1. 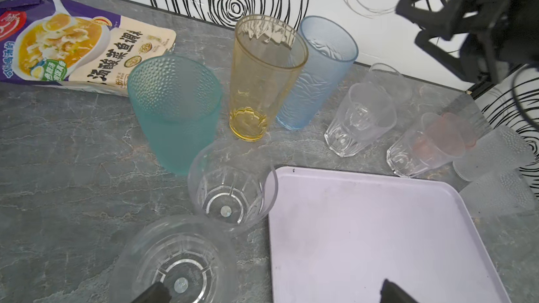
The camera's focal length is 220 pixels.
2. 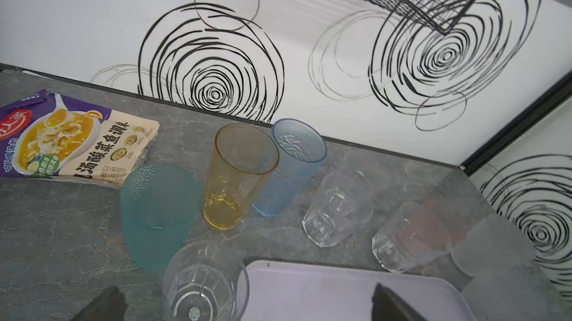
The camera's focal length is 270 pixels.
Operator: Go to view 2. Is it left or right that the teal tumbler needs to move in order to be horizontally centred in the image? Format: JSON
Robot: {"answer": "right"}
